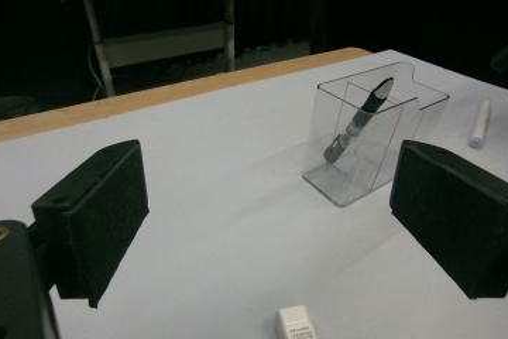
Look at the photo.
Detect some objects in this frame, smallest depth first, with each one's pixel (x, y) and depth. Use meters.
black pen: [378, 95]; 0.214 m
clear plastic pen holder: [412, 109]; 0.259 m
white marker: [477, 139]; 0.377 m

